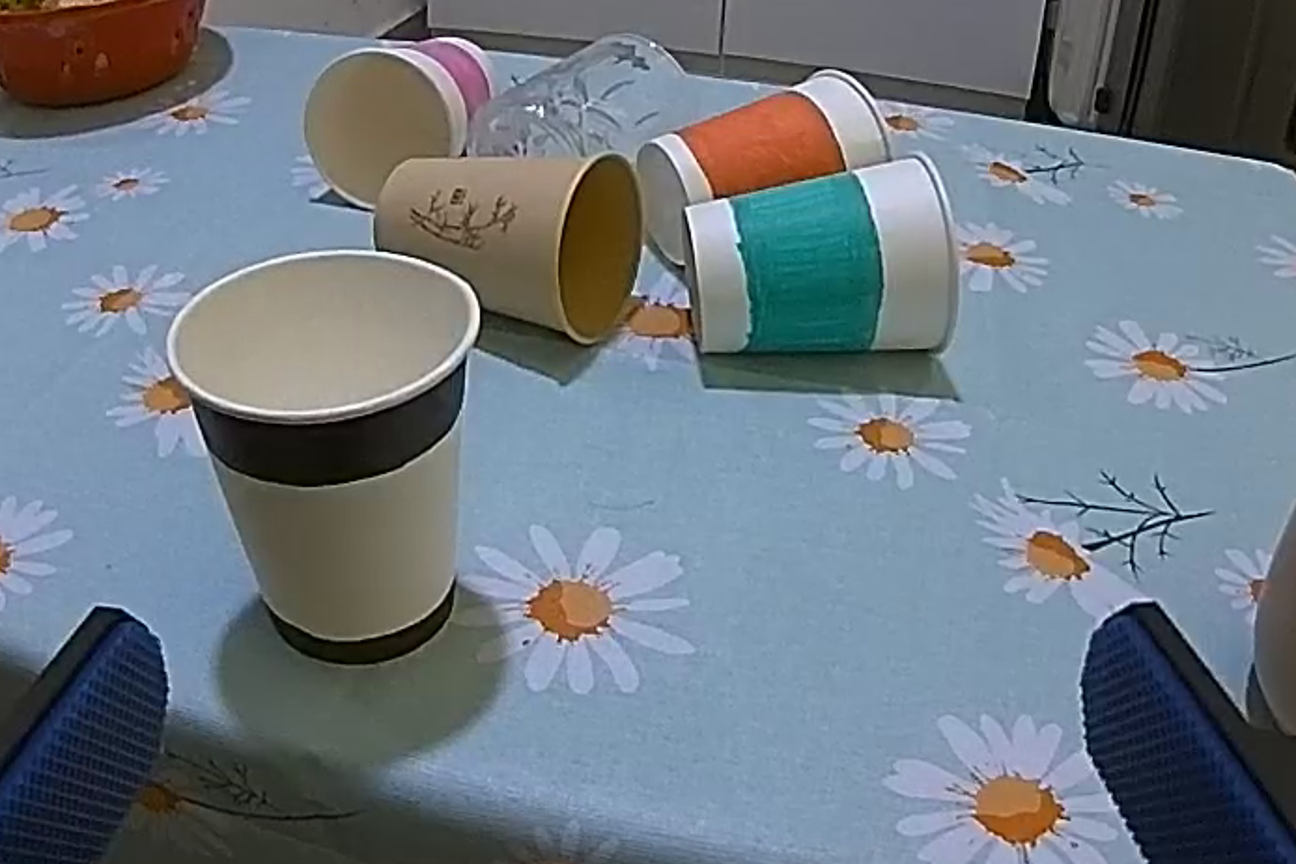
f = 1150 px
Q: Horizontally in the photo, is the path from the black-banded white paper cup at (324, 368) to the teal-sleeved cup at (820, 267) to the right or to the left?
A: right
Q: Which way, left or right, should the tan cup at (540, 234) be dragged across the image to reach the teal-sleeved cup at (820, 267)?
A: right
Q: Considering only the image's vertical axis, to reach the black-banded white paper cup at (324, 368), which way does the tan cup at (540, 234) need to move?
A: down
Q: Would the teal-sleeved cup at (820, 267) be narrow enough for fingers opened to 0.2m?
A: Yes.
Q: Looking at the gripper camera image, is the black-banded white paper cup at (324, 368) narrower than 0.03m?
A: No.
